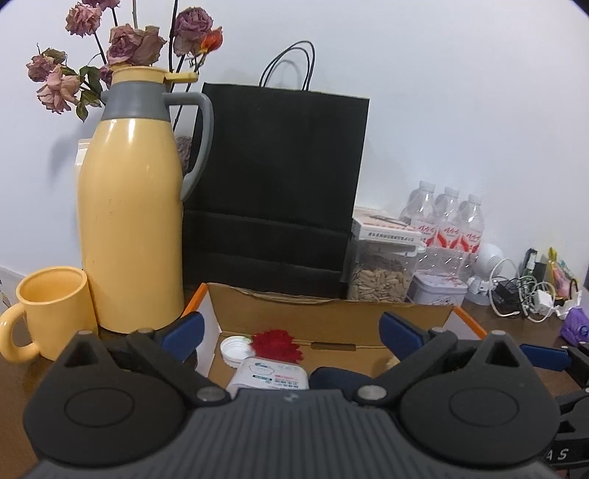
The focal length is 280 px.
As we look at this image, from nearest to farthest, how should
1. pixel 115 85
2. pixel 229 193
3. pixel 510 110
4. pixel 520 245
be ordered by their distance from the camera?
pixel 115 85 → pixel 229 193 → pixel 510 110 → pixel 520 245

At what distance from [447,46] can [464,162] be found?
0.873 feet

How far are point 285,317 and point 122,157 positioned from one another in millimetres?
256

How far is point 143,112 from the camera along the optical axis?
24.0 cm

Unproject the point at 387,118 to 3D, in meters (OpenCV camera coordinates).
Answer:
(0.179, -0.243, 0.460)

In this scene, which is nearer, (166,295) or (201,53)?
(201,53)

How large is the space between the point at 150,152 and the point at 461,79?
600mm

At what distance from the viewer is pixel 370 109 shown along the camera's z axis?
456mm

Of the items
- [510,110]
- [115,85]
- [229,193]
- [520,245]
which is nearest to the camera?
[115,85]

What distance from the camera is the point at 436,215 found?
48.8cm

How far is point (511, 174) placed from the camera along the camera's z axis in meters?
0.486

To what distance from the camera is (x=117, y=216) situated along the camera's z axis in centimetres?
24.3

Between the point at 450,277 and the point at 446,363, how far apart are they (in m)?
0.450

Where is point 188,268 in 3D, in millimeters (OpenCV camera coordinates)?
(-167, 35, 418)

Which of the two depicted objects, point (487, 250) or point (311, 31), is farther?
point (487, 250)

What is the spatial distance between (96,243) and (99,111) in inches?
15.87

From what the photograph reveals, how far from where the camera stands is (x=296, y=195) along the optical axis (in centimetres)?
39.2

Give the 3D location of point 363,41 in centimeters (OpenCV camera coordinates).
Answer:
(13.7, -39.6, 41.0)

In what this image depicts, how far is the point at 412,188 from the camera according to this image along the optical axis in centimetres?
50.2

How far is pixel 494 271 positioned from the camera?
19.11 inches

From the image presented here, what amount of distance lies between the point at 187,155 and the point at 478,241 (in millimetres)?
571

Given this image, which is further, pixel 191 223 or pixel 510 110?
pixel 510 110

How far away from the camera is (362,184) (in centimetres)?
50.1
